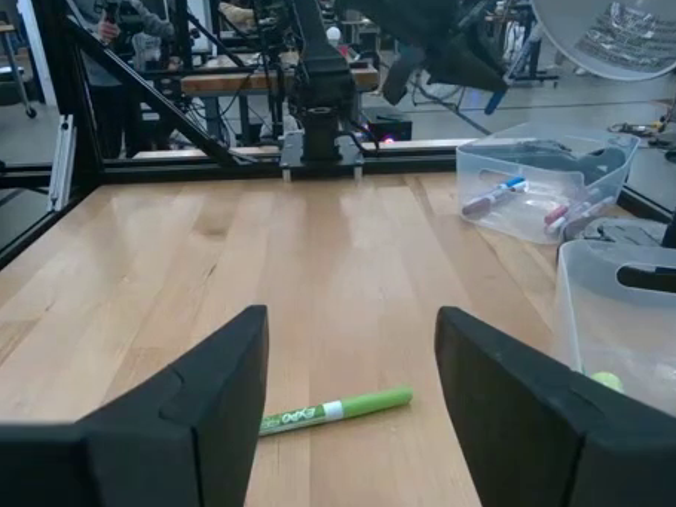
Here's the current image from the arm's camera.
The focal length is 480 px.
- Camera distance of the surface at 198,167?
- About 76.6 centimeters.
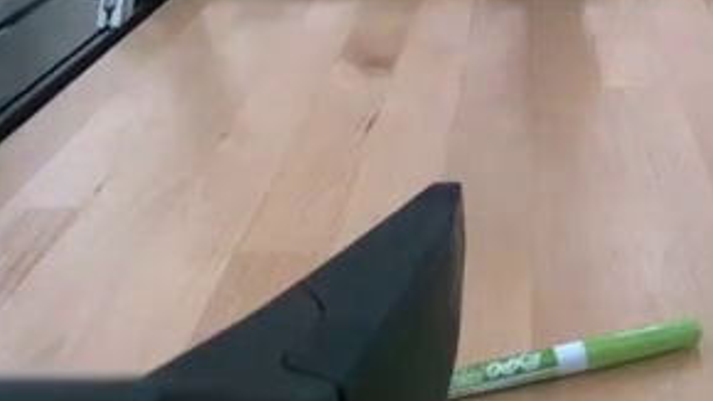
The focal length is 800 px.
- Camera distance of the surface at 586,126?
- About 46.4 centimeters.
